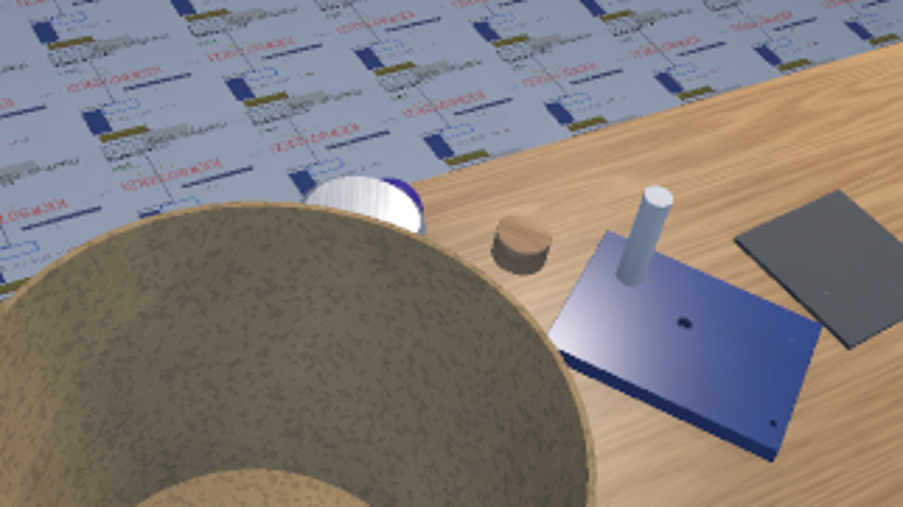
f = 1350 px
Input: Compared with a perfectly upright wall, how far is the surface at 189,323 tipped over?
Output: 12 deg
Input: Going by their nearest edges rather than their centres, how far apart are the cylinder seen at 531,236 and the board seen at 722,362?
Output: 2.4 centimetres
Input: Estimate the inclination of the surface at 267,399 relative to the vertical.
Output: 17 deg
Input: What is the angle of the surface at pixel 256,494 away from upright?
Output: 90 deg
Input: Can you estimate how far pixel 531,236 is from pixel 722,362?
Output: 13.7 centimetres
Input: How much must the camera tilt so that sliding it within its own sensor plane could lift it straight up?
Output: 45 deg
